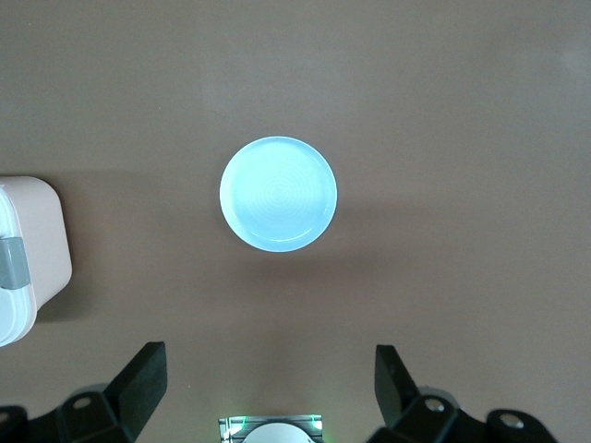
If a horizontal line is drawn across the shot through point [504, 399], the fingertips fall above it.
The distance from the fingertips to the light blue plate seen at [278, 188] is 429 mm.
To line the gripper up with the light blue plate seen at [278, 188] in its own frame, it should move 16 mm left and 66 mm up.
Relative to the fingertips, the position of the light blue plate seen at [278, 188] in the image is higher.
